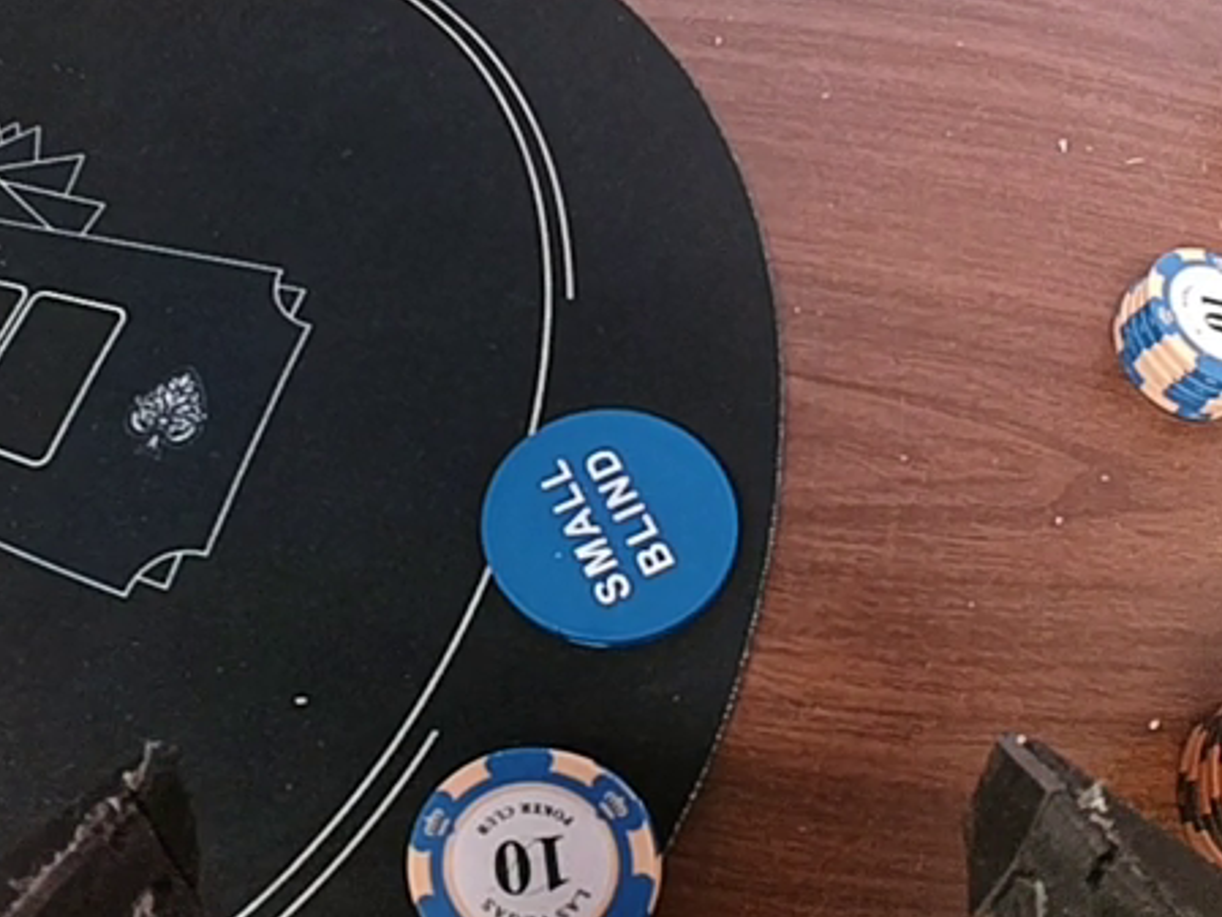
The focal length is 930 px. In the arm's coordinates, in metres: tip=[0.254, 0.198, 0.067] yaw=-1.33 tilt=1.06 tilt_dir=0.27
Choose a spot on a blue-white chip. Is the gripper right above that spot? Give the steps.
Blue-white chip: pixel (529, 853)
Going straight down, the gripper lands at: (606, 848)
Error right in the picture ≈ -0.012 m
Error up in the picture ≈ 0.000 m
Picture right, in the arm's axes = (cos(yaw), sin(yaw)) = (cos(-1.33), sin(-1.33)) = (0.238, -0.971)
Picture up, in the arm's axes = (-sin(yaw), cos(yaw)) = (0.971, 0.238)
Move = error right × picture right + error up × picture up = -0.012 × (0.238, -0.971) + 0.000 × (0.971, 0.238) = (-0.003, 0.012) m
Goal = tip + move = (0.254, 0.198) + (-0.003, 0.012) = (0.251, 0.210) m
Length of the move = √((-0.003)² + 0.012²) = 0.012 m
Lined up (within 0.02 m)? 0.012 < 0.02, so yes
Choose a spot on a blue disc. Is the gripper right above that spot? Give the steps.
Blue disc: pixel (608, 526)
Going straight down, the gripper lands at: (606, 848)
Error right in the picture ≈ 0.001 m
Error up in the picture ≈ 0.060 m
Picture right, in the arm's axes = (cos(yaw), sin(yaw)) = (cos(-1.33), sin(-1.33)) = (0.238, -0.971)
Picture up, in the arm's axes = (-sin(yaw), cos(yaw)) = (0.971, 0.238)
Move = error right × picture right + error up × picture up = 0.001 × (0.238, -0.971) + 0.060 × (0.971, 0.238) = (0.058, 0.013) m
Goal = tip + move = (0.254, 0.198) + (0.058, 0.013) = (0.312, 0.211) m
Length of the move = √(0.058² + 0.013²) = 0.059 m
Lined up (within 0.02 m)? 0.059 ≥ 0.02, so no
